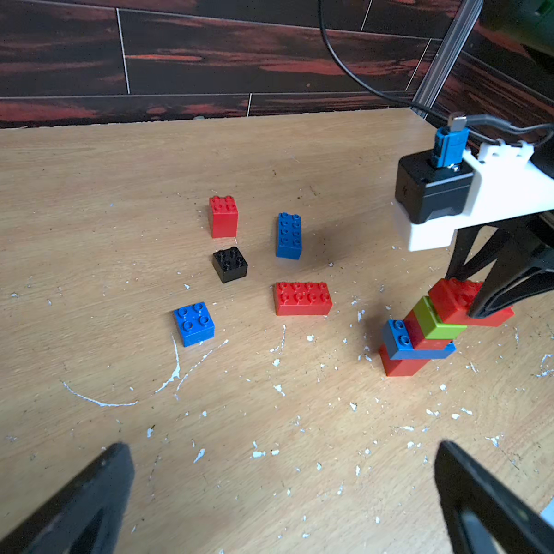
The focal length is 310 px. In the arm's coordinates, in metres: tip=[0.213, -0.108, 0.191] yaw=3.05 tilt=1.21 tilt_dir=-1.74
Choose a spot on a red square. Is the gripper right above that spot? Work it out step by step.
Red square: at (222, 216)
Where the gripper would land: (226, 526)
Offset right in the image ≈ -0.036 m
Offset up in the image ≈ 0.286 m
Image right, in the arm's axes = (cos(yaw), sin(yaw)) = (cos(3.05), sin(3.05)) = (-0.996, 0.091)
Image up, in the arm's axes = (-sin(yaw), cos(yaw)) = (-0.091, -0.996)
Move = offset right × image right + offset up × image up = -0.036 × (-0.996, 0.091) + 0.286 × (-0.091, -0.996) = (0.010, -0.288) m
Target = tip + move = (0.213, -0.108) + (0.010, -0.288) = (0.223, -0.396) m
Distance to move = √(0.010² + (-0.288)²) = 0.288 m
Lined up (within 0.02 m)? 0.288 ≥ 0.02, so no
